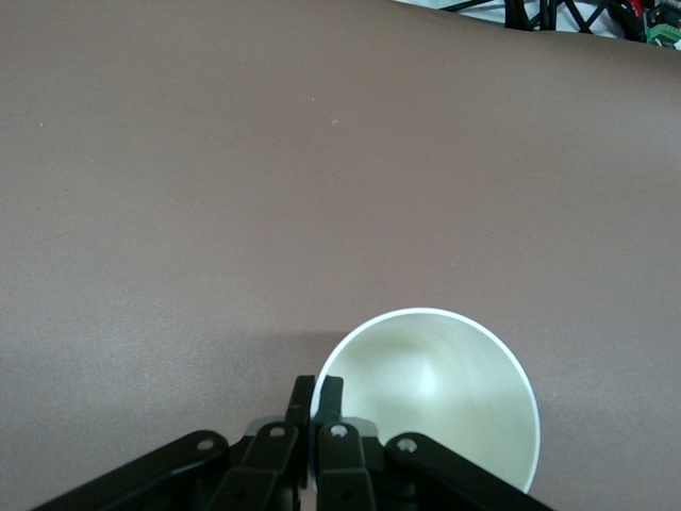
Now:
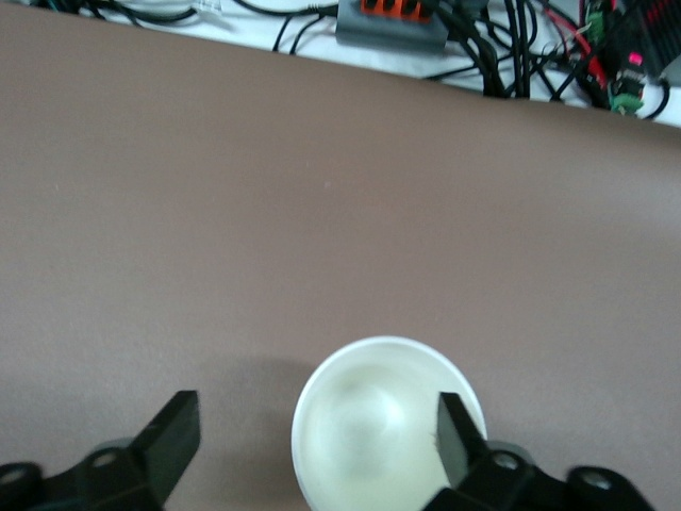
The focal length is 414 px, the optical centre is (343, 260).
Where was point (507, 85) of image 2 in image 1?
[531, 16]
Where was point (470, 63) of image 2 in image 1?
out of view
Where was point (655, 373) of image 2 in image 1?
out of view
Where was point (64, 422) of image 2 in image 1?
[56, 370]
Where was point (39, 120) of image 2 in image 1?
[19, 52]
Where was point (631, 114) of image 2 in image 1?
[669, 46]
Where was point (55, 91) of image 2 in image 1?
[35, 19]
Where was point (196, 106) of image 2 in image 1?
[191, 38]
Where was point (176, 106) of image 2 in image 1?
[169, 38]
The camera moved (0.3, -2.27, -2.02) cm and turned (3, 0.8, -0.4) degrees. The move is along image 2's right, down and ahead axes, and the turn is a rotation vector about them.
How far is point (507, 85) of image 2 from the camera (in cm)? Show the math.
Same point in image 1: (531, 16)
Lens distortion: small
Without the rotation = (531, 16) rotated by (-3, -0.8, 0.4) degrees = (520, 47)
Shift in y = 47 − 85 = -38 px
Pixels from centre = 47 − 260 = -213 px
Depth = (focal length × move down − pixels from centre × move ahead) ÷ shift = (414 × (-2.27) − (-213) × (-2.02)) ÷ (-38) = (-939.78 − 430.26) ÷ (-38) = -1370.04 ÷ (-38) = 36.1 cm
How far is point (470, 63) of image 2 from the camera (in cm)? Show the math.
Same point in image 1: out of view, so can't triangulate
Depth ≈ 35.8 cm
